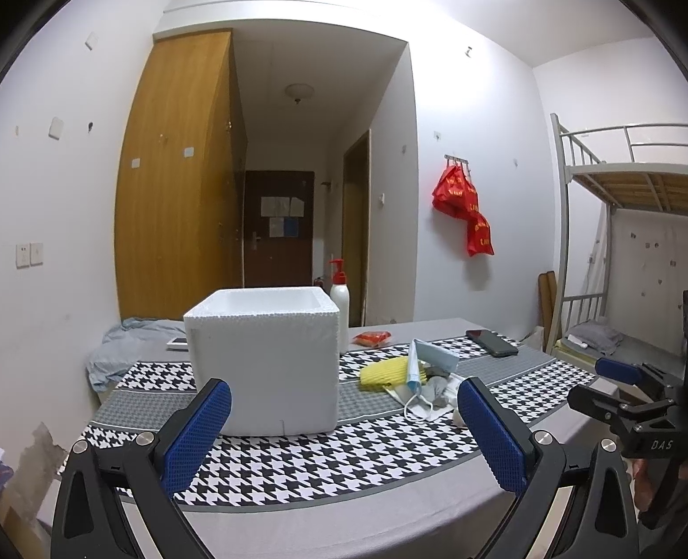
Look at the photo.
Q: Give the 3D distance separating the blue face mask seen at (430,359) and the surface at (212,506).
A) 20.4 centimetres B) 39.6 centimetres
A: B)
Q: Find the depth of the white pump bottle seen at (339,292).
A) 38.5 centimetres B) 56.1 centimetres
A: B)
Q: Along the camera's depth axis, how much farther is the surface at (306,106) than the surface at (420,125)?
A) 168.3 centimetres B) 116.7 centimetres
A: B)
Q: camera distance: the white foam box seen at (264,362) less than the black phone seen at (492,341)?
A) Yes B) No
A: A)
